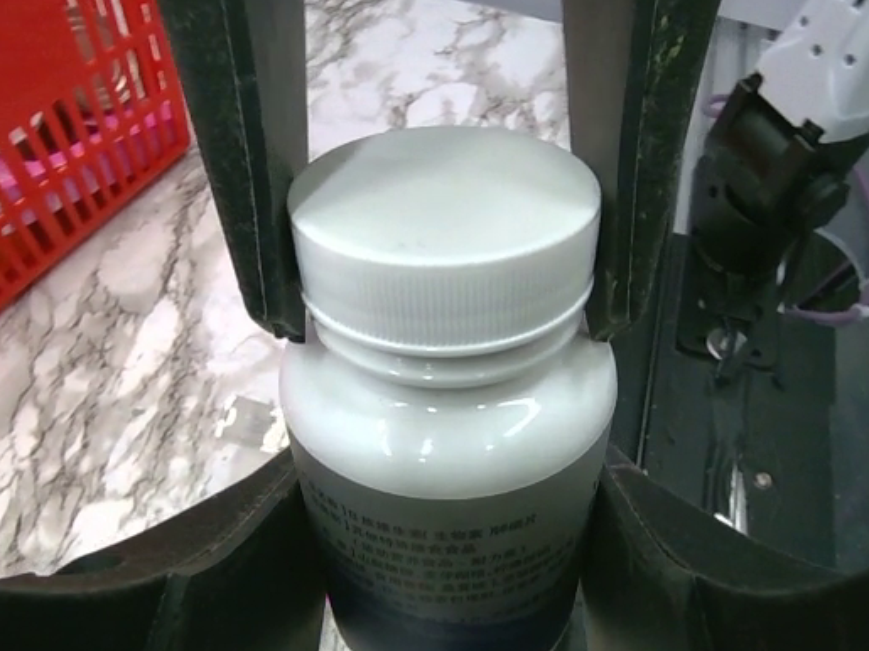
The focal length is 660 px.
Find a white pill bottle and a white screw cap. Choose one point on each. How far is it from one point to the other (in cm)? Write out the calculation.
White pill bottle: at (447, 435), depth ≈ 7.9 cm
White screw cap: at (444, 233), depth ≈ 7.0 cm
Gap across the image ≈ 2.2 cm
Depth gap = 7.9 - 7.0 = 0.9 cm
Distance = sqrt(gap across the image^2 + depth gap^2) = sqrt(2.2^2 + 0.9^2) = 2.4 cm
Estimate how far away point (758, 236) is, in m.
0.443
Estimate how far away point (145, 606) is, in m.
0.062
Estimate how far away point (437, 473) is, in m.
0.080
